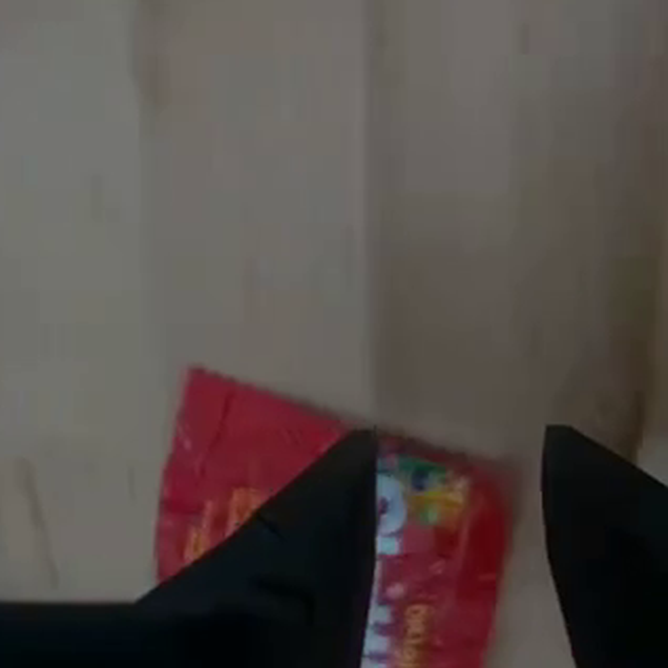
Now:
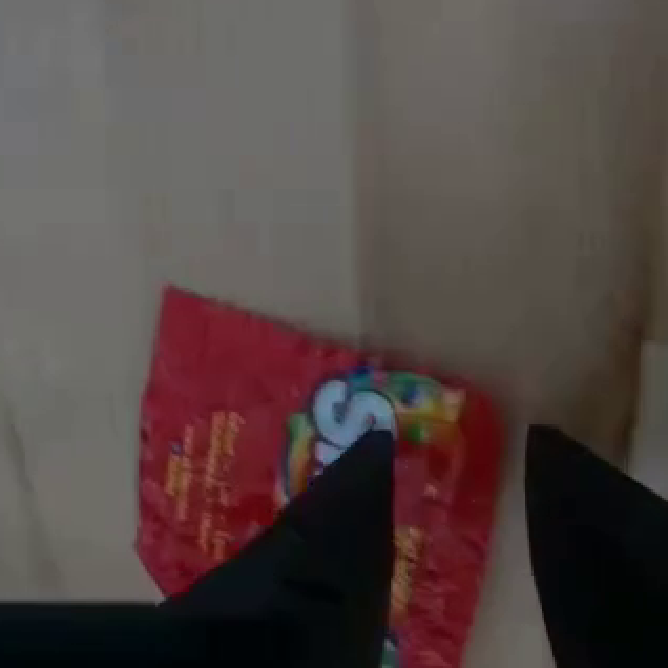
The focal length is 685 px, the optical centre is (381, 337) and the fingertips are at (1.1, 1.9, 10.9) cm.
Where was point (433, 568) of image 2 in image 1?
[439, 643]
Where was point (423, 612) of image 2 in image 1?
out of view
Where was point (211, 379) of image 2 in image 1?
[231, 454]
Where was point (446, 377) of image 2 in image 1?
[452, 459]
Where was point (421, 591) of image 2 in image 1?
[427, 665]
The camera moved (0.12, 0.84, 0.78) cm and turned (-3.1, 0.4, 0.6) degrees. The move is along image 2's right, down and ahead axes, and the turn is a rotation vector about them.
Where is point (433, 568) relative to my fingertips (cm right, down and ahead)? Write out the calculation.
Same point in image 1: (439, 643)
Lens distortion: small
Without the rotation = (439, 643) rotated by (3.1, -0.4, -0.6) degrees = (436, 599)
Parallax in y = 599 - 568 = 31 px
Pixels from centre = 599 - 337 = 262 px
Depth = (focal length × move down - pixels from centre × move ahead) / parallax = (685 × 0.84 - 262 × 0.78) / 31 = (575.4 - 204.36) / 31 = 371.04 / 31 = 12.0 cm
Right of the camera = (x - centre x) × depth / focal length = (433 - 381) × 12.0 / 685 = 0.9 cm
Down from the camera = (y - centre y) × depth / focal length = (568 - 337) × 12.0 / 685 = 4.0 cm
Offset = (right, down, depth) - fingertips = (0.9, 4.0, 12.0) - (1.1, 1.9, 10.9) = (-0.2, 2.1, 1.1) cm
Between the fingers? no
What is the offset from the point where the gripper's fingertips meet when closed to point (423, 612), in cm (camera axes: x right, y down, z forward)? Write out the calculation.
Same point in image 1: out of view, so can't triangulate
Depth ≈ 12.0 cm
Right of the camera = (x - centre x) × depth / focal length = (423 - 381) × 12.0 / 685 = 0.7 cm
Down from the camera = (y - centre y) × depth / focal length = (612 - 337) × 12.0 / 685 = 4.8 cm
Offset = (right, down, depth) - fingertips = (0.7, 4.8, 12.0) - (1.1, 1.9, 10.9) = (-0.4, 2.9, 1.1) cm
Between the fingers? no
